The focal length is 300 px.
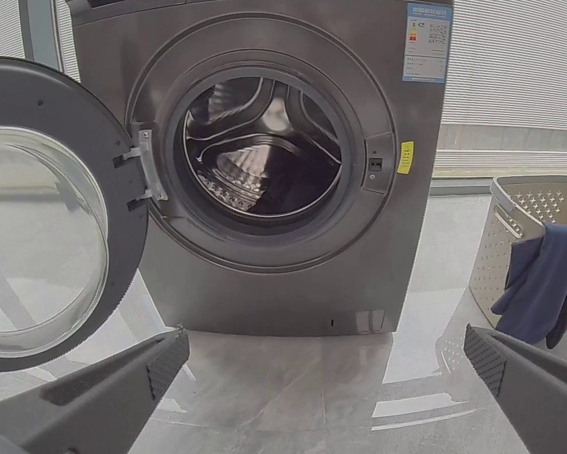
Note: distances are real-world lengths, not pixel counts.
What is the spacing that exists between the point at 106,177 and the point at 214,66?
234mm

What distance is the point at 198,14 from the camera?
1.116 ft

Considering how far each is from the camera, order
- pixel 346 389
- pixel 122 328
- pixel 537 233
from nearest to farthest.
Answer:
1. pixel 537 233
2. pixel 346 389
3. pixel 122 328

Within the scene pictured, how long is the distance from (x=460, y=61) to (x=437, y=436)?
4.194 ft

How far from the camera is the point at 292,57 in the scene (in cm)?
37.3

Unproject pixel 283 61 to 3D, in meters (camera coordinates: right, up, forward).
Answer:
(-0.004, 0.232, 0.378)

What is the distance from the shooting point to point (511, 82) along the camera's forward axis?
98.0 centimetres

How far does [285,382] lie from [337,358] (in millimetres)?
135

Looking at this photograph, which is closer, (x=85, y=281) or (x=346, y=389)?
(x=85, y=281)

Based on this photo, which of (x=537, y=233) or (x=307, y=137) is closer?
(x=537, y=233)

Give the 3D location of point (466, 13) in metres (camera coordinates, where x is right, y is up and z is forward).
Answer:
(0.715, 0.833, 0.842)

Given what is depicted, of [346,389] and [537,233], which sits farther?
[346,389]

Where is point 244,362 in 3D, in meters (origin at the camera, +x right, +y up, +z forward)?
(-0.098, -0.326, 0.693)

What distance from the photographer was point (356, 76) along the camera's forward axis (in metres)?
0.375

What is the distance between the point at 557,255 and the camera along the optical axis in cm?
43.5

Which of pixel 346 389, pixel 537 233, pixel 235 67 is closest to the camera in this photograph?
pixel 235 67

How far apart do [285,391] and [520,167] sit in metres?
1.517

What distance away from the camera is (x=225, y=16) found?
1.119ft

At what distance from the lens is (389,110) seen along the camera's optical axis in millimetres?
394

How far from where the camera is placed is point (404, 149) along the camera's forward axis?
42.4cm

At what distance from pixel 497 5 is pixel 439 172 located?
0.801m

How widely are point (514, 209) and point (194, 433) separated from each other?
0.830 m

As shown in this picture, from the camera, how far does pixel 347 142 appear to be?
43.2 cm
